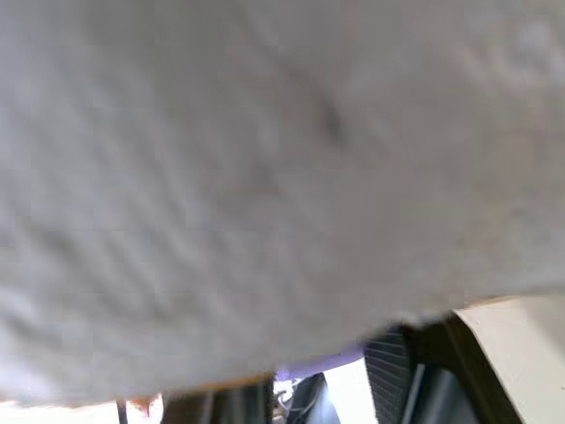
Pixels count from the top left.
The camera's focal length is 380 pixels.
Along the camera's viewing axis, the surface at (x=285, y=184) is 5.6 cm out.
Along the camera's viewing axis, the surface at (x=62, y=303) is 5.5 cm out.
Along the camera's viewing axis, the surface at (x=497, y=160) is 6.1 cm out.
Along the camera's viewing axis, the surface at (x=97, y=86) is 4.9 cm out.
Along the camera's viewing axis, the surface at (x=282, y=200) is 5.7 cm out.
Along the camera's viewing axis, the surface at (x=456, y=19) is 5.4 cm out.
